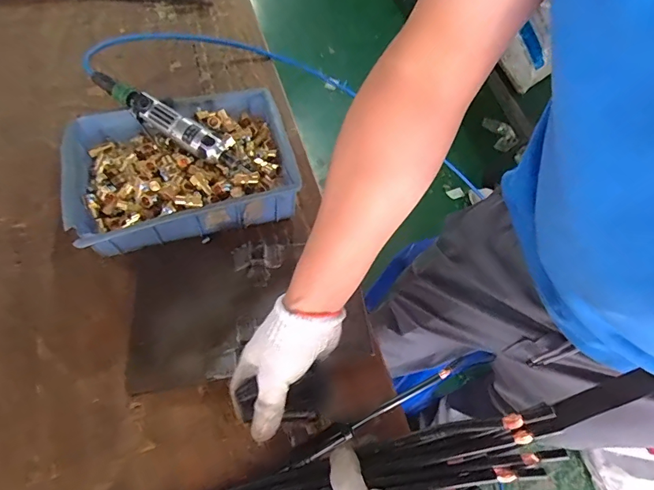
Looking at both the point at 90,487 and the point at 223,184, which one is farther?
the point at 223,184

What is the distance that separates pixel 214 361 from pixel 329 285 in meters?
0.206

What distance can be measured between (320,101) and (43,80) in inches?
45.80

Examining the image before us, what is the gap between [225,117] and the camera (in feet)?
2.087

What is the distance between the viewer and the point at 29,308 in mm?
556

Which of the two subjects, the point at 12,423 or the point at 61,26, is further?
the point at 61,26

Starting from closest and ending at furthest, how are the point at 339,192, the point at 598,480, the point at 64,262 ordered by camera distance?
the point at 339,192
the point at 64,262
the point at 598,480

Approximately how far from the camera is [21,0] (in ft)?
2.706

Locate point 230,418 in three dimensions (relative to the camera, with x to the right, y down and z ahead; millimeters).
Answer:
(-114, 204, 500)

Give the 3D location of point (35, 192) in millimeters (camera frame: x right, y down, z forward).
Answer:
(-444, -80, 648)

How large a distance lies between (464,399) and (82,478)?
0.706 metres

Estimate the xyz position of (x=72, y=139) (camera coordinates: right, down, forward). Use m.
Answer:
(-0.365, -0.151, 0.610)

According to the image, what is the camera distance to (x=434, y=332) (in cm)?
67.4

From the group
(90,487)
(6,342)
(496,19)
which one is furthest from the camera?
(6,342)

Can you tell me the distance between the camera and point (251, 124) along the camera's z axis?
649 mm

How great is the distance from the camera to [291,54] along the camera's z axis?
230.3 cm

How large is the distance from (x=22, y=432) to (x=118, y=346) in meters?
0.128

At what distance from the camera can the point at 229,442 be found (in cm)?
49.0

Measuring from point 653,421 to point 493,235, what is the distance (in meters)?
0.259

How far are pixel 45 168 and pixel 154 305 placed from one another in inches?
12.62

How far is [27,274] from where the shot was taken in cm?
58.0

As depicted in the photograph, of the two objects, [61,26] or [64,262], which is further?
[61,26]

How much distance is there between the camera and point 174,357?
516 mm
